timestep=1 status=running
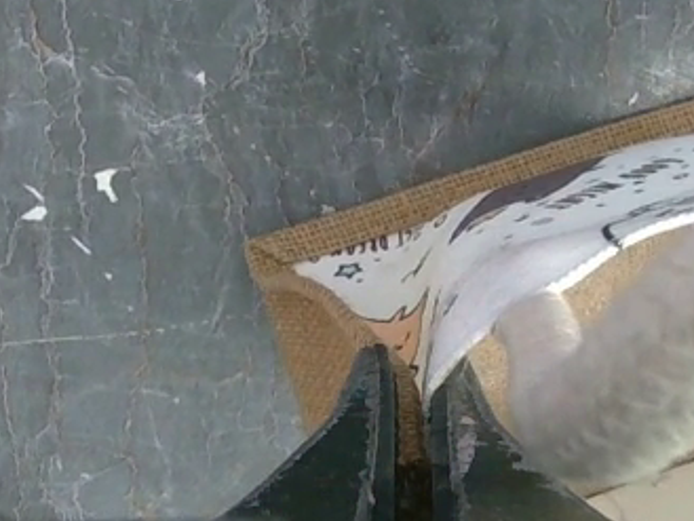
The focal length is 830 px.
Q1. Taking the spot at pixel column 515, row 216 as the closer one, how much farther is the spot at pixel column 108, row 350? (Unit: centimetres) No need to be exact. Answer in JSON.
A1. {"answer_cm": 11}

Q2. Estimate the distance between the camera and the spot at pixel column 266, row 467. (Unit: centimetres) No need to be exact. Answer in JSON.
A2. {"answer_cm": 30}

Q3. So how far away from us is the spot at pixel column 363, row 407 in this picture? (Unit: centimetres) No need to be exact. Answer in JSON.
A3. {"answer_cm": 11}

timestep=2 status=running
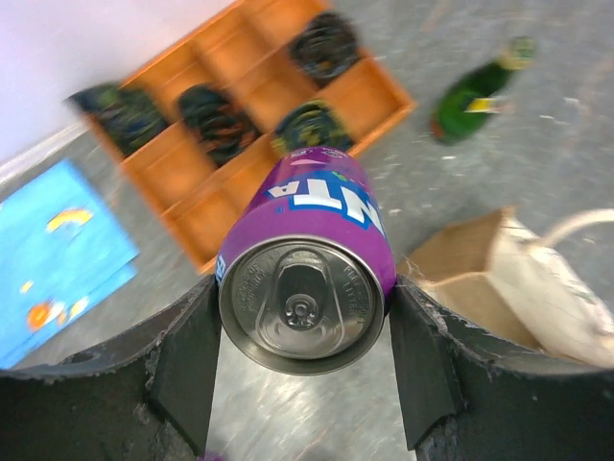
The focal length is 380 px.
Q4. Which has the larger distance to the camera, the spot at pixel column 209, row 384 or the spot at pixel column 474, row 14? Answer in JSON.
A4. {"answer": "spot at pixel column 474, row 14"}

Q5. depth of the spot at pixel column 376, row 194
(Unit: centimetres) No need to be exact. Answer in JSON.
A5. {"answer_cm": 52}

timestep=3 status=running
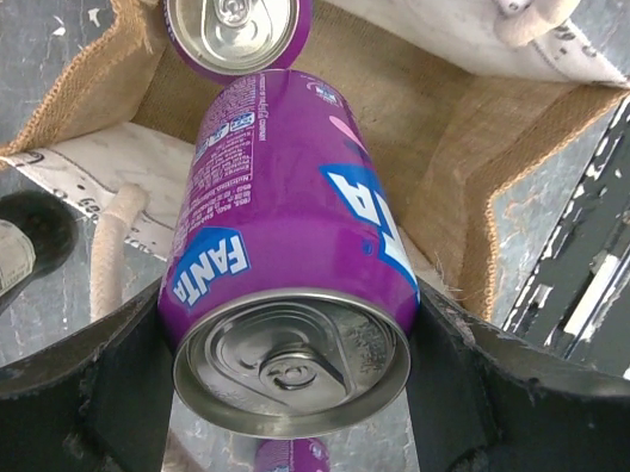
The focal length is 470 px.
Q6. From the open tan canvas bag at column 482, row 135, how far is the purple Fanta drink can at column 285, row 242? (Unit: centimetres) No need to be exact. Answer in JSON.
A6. {"answer_cm": 17}

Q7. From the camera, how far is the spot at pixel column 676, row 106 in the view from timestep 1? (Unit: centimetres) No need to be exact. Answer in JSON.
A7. {"answer_cm": 27}

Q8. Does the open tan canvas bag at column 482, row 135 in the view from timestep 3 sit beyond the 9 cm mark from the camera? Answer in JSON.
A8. {"answer": true}

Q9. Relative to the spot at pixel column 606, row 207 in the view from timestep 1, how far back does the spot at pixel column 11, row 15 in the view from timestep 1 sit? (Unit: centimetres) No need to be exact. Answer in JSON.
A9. {"answer_cm": 11}

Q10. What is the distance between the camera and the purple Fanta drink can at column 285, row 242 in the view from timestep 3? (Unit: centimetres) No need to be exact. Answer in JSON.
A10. {"answer_cm": 10}

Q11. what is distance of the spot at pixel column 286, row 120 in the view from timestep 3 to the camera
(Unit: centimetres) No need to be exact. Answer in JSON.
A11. {"answer_cm": 13}

